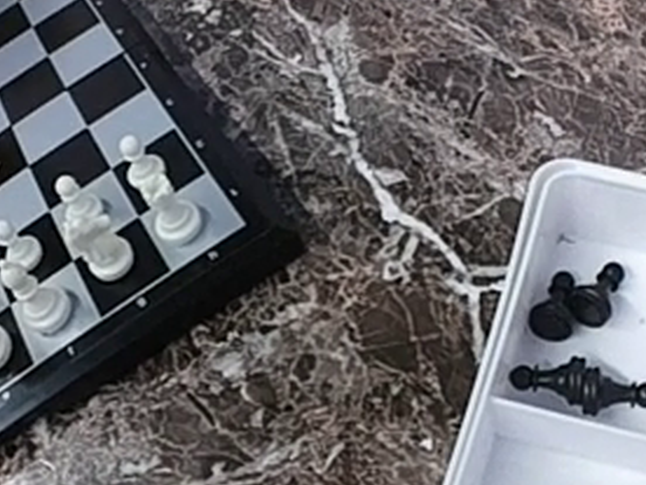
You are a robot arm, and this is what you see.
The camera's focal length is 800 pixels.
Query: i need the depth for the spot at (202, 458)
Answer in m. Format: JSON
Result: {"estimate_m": 0.270}
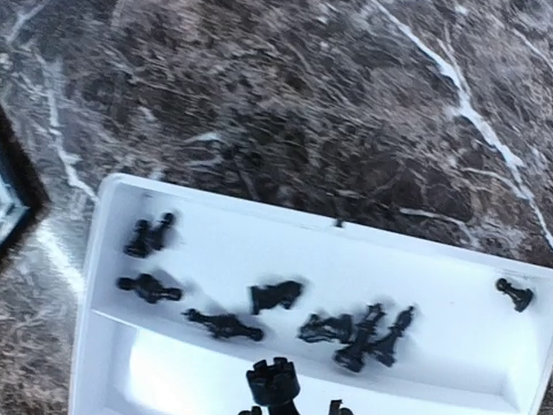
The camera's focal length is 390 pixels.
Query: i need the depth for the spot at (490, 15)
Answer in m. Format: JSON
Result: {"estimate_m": 0.233}
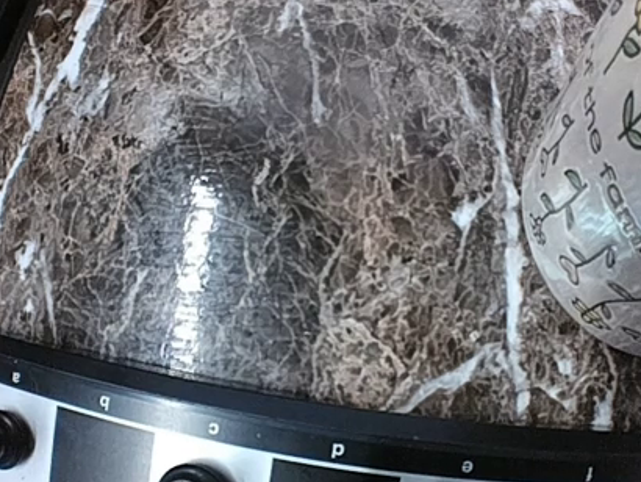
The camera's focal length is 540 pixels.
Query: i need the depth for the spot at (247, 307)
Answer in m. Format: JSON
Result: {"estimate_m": 0.150}
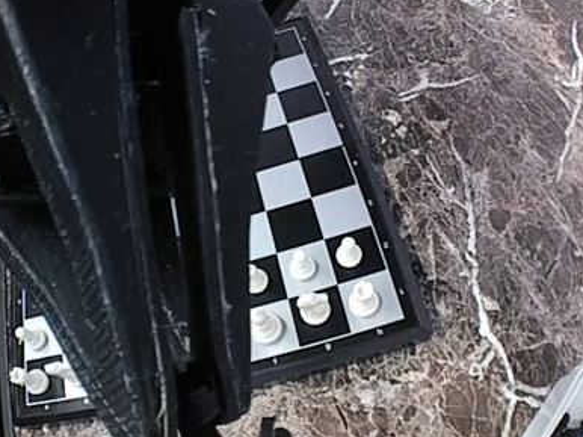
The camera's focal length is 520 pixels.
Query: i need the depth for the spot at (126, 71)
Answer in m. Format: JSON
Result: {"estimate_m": 0.075}
